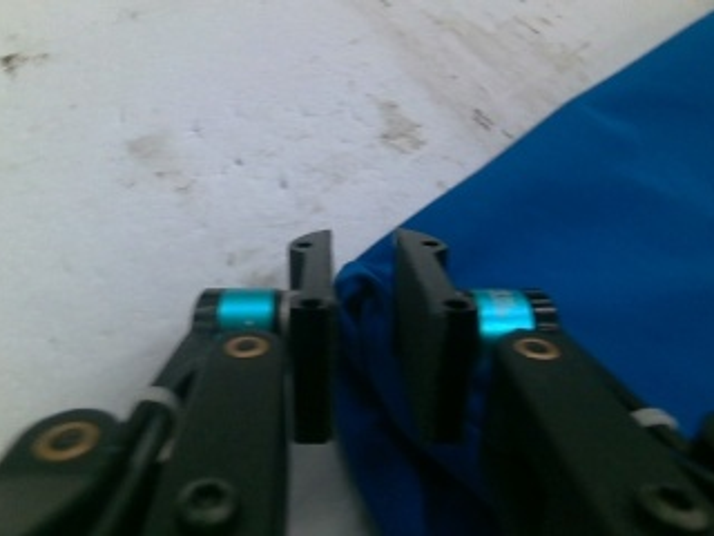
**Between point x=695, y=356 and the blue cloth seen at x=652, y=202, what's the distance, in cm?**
5.5cm.

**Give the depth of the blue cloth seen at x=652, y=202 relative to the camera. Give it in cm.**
15.0cm.

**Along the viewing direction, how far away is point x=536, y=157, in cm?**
14.9cm.

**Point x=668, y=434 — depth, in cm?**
6.3cm.

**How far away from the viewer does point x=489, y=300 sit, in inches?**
3.5in.

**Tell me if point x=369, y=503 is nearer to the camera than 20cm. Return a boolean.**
True

